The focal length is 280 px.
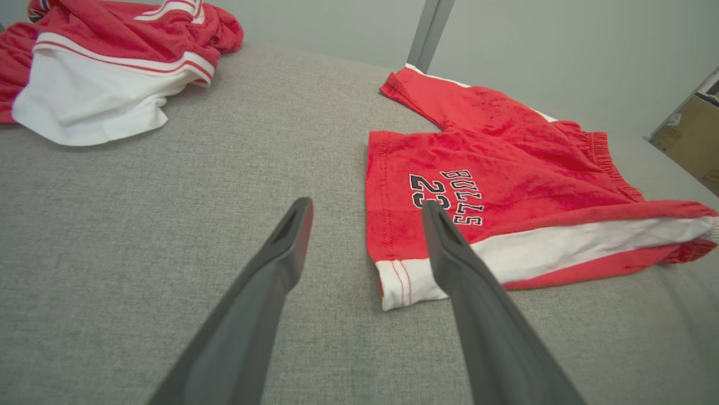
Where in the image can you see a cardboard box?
(690, 135)

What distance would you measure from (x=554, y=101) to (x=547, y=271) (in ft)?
2.802

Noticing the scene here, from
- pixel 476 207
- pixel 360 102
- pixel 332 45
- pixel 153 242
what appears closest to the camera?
pixel 153 242

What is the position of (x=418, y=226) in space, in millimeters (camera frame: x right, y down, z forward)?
(43, 22, 195)

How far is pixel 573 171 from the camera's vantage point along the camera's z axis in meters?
0.274

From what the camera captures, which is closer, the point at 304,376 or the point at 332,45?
the point at 304,376

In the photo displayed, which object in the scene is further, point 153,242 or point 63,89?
point 63,89

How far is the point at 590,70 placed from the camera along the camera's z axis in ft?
2.490

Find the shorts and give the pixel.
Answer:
(505, 168)

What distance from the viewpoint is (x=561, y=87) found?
2.600 feet

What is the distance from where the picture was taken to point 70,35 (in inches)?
8.17

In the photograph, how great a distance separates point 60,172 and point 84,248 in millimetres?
64

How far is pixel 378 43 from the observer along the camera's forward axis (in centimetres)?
66.3

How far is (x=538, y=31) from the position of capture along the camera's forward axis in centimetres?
67.9

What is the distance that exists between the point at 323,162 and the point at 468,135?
155mm

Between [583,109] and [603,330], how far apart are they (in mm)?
935

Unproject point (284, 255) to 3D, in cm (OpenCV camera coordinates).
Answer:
(-2.1, 1.7, 7.8)

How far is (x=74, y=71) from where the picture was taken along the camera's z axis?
0.197 meters

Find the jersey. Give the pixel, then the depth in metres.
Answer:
(112, 57), 0.218 metres

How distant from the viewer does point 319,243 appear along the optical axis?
175 millimetres
